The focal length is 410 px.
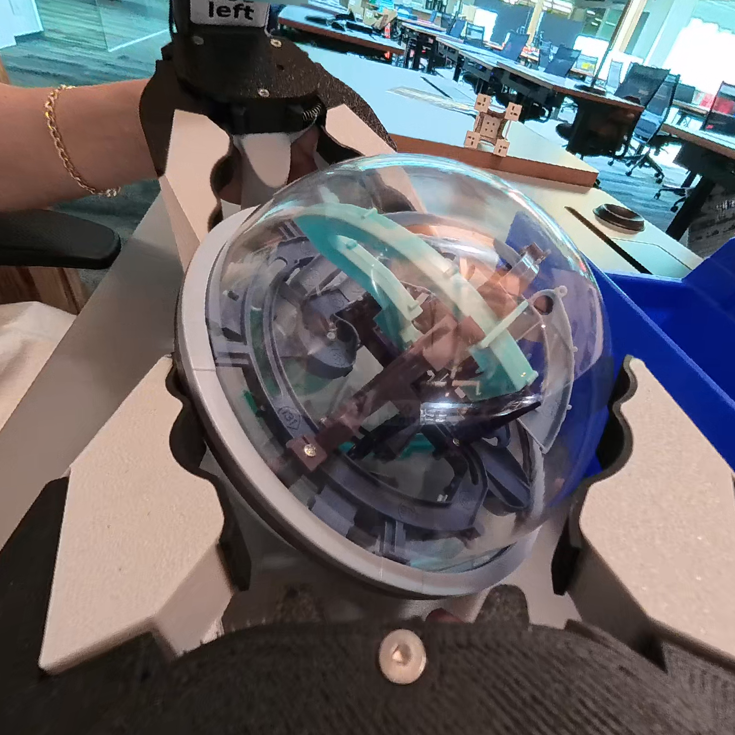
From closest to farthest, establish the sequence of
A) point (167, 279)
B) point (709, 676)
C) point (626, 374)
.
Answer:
1. point (709, 676)
2. point (626, 374)
3. point (167, 279)

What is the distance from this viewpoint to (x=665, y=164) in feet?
15.49

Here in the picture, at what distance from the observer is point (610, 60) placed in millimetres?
4749

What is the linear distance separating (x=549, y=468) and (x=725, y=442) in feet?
0.32

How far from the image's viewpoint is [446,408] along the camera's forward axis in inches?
4.28

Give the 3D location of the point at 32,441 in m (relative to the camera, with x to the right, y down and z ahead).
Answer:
(-0.160, 0.036, 0.210)

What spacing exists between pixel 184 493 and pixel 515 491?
0.277 ft

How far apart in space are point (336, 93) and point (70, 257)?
31.8 centimetres

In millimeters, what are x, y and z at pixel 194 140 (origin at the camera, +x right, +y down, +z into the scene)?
(-79, -105, 198)

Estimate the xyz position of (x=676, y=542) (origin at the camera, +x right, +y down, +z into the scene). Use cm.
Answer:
(5.1, 2.9, 6.2)

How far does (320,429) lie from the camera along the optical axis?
10.9 cm

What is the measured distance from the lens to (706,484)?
0.07 meters

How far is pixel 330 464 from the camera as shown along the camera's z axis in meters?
0.11

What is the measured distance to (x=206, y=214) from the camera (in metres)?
0.18

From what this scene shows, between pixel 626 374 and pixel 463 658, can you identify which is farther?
pixel 626 374

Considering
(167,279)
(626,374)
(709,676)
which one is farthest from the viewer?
(167,279)

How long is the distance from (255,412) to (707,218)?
2.96 m

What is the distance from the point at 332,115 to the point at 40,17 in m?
6.25

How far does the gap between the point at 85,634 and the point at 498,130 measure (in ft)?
2.97

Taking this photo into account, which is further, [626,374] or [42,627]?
[626,374]

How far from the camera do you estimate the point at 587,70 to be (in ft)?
15.43

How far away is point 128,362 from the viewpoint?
0.847ft
